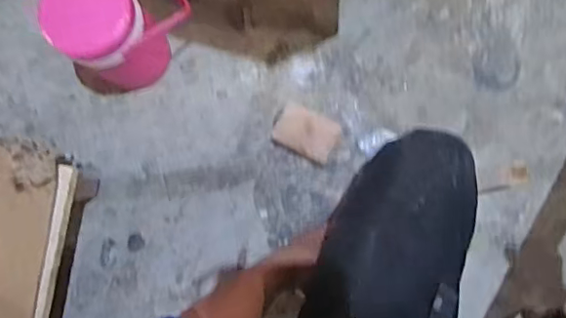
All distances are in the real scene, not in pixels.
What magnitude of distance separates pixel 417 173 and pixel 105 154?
0.486 meters

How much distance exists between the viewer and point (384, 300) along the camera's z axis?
21.73 inches

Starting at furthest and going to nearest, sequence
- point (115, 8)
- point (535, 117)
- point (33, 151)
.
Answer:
point (535, 117) → point (33, 151) → point (115, 8)

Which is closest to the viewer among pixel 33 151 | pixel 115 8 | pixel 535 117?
pixel 115 8

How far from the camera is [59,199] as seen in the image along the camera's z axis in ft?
2.521

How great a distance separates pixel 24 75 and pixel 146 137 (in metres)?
0.214

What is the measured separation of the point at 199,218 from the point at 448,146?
1.251 ft

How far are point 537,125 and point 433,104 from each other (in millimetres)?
148

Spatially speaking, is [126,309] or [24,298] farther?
[126,309]

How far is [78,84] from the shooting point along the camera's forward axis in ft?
2.914

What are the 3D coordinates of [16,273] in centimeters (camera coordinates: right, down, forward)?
(-33.5, 14.4, 75.7)

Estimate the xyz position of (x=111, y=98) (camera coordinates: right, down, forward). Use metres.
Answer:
(-0.254, -0.091, 0.876)

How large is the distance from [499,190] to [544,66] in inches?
7.51

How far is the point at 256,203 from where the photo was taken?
849mm

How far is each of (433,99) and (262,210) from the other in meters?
0.295

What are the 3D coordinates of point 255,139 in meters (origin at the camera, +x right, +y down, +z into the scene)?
(-0.040, -0.030, 0.856)

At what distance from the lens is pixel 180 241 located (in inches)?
33.67

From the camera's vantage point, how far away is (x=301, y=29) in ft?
2.837

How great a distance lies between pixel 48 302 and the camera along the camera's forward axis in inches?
30.58

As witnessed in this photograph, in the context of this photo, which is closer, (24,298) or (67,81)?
(24,298)

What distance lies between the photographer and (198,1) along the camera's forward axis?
87.6cm

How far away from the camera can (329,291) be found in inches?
22.94
